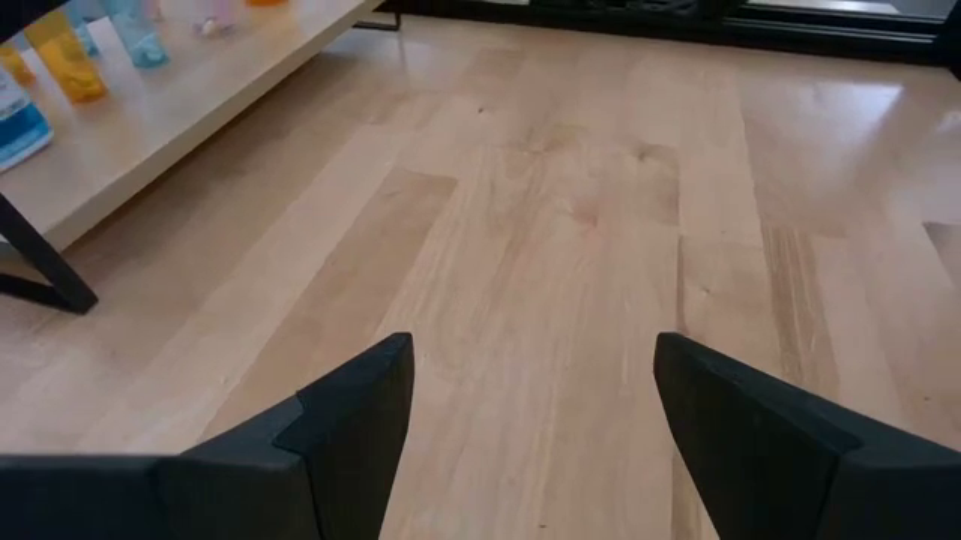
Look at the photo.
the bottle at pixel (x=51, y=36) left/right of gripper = left
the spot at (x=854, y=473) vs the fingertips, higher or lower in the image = lower
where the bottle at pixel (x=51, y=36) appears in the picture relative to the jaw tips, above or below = above
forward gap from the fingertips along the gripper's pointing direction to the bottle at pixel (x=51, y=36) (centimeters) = 21.7
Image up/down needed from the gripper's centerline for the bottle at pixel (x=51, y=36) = up
